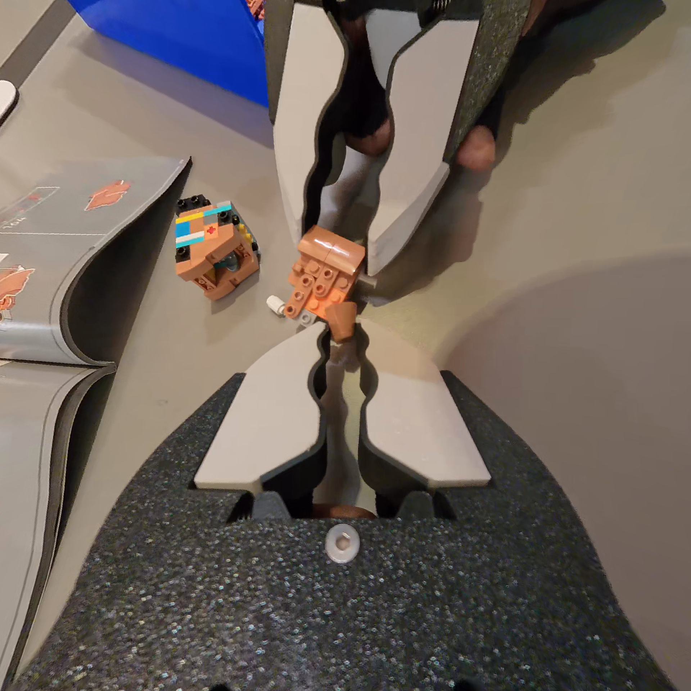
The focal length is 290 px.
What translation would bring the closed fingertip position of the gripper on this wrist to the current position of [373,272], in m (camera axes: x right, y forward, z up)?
(0.014, -0.002, 0.026)

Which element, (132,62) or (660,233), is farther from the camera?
(132,62)

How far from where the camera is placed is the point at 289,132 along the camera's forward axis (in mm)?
129

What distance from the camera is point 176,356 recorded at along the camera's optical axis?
17.3cm

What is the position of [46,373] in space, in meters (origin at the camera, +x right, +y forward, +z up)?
(-0.167, 0.162, -0.015)

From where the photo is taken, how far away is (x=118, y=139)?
23.9cm

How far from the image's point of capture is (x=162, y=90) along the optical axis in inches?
9.86

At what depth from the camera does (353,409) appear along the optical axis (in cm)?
15.0

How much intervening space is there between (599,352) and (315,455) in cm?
15.0

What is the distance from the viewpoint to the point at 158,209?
21.0 centimetres

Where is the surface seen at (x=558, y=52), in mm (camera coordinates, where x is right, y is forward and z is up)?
(147, 200, 202)

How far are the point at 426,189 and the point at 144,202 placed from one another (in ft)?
0.599

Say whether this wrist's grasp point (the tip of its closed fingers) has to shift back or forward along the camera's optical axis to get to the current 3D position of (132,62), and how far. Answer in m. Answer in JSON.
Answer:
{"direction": "forward", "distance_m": 0.125}

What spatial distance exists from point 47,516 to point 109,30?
0.407 meters

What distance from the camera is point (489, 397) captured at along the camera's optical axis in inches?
5.59

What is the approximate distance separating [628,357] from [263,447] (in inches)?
6.69

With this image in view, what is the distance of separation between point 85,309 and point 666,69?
404 mm

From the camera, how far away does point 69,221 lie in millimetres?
185

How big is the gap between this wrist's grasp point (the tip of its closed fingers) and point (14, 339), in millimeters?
176

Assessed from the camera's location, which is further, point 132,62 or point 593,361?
point 132,62

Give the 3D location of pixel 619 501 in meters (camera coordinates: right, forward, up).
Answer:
(0.116, 0.123, -0.066)

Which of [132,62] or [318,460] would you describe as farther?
[132,62]

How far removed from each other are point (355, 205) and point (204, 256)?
9.8cm

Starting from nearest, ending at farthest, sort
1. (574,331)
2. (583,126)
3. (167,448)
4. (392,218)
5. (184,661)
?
(184,661) → (167,448) → (392,218) → (574,331) → (583,126)

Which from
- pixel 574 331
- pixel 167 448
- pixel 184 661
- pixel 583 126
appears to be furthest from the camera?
pixel 583 126

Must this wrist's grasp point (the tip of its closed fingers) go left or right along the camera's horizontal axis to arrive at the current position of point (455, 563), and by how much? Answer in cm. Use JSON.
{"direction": "right", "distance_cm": 1.9}

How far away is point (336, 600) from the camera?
0.043m
